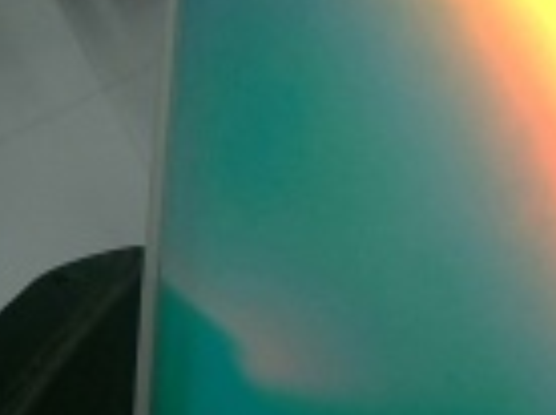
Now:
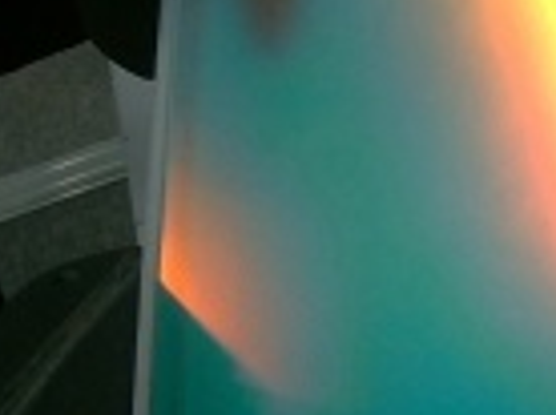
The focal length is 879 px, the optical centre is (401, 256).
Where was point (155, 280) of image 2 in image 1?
moved
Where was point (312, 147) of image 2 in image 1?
moved
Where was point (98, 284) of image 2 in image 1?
on the gripper
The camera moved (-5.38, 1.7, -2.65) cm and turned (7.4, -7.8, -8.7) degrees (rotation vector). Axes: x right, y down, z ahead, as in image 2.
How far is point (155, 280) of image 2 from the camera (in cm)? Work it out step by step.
Same point in image 1: it moved, so can't triangulate
Depth ≈ 8.0 cm
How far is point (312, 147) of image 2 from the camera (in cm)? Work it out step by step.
Same point in image 1: it moved, so can't triangulate
Depth ≈ 8.0 cm
